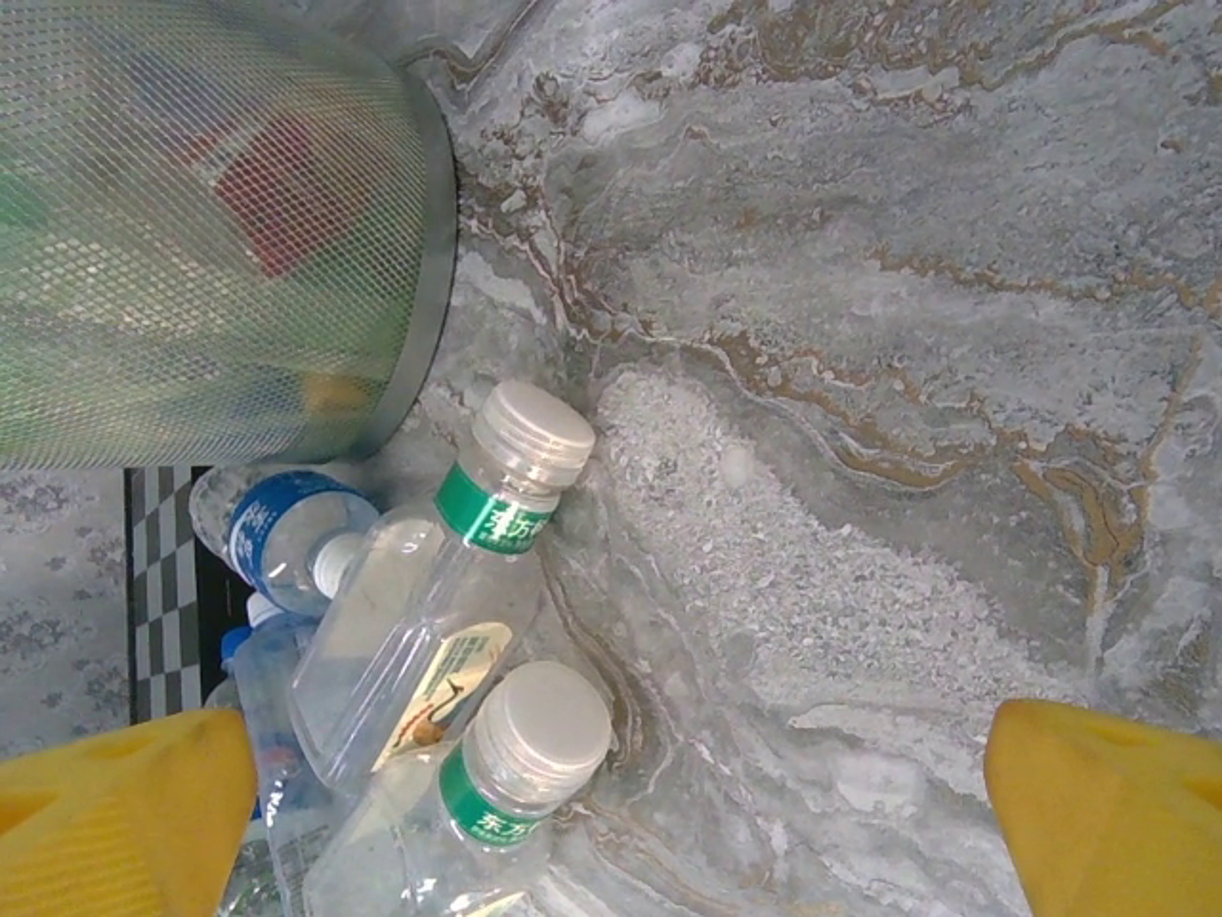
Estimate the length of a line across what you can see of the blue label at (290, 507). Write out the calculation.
Real size ~ 5.7 cm
Endpoints: (234, 563), (323, 476)
Size in pixels = sqrt((323 - 234)**2 + (563 - 476)**2) = 124 px
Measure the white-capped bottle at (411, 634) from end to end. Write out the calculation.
Real size ~ 16.5 cm
Endpoints: (319, 776), (563, 404)
Size in pixels = sqrt((563 - 319)**2 + (776 - 404)**2) = 445 px
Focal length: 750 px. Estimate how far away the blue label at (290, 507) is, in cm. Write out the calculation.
Distance from the camera = focal length * real size / size in pixels = 750 * 5.7 / 124 = 34.5 cm
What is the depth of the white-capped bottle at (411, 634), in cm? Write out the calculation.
Distance from the camera = focal length * real size / size in pixels = 750 * 16.5 / 445 = 27.8 cm
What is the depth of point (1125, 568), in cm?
15.2
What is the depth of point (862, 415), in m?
0.195
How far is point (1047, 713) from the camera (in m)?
0.083
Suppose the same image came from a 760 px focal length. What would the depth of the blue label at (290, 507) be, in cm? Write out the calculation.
Distance from the camera = focal length * real size / size in pixels = 760 * 5.7 / 124 = 34.9 cm
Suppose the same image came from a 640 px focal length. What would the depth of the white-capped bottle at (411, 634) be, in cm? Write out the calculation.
Distance from the camera = focal length * real size / size in pixels = 640 * 16.5 / 445 = 23.7 cm
